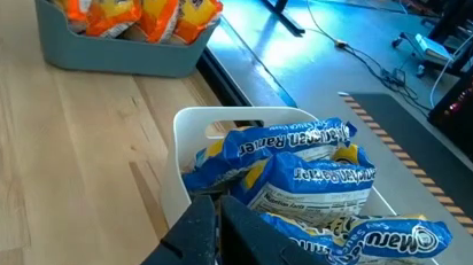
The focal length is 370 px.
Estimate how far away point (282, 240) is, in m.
0.08
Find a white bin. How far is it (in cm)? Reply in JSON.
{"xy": [194, 118], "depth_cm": 28.9}
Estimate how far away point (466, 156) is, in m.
2.33
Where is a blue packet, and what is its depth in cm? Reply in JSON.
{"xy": [250, 145], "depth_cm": 23.5}
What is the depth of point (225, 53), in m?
2.43
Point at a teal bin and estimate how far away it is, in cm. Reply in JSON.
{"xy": [75, 51], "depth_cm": 37.4}
